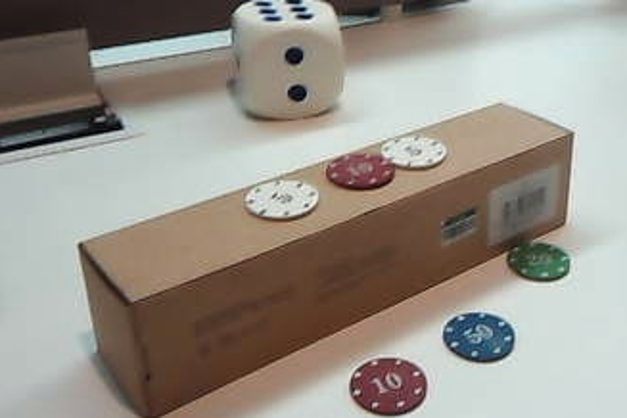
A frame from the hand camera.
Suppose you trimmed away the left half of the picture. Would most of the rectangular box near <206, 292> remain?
no

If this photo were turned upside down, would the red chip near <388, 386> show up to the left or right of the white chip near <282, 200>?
left

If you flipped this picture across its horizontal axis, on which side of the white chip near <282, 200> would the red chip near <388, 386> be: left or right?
right

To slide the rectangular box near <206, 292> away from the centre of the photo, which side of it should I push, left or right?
right

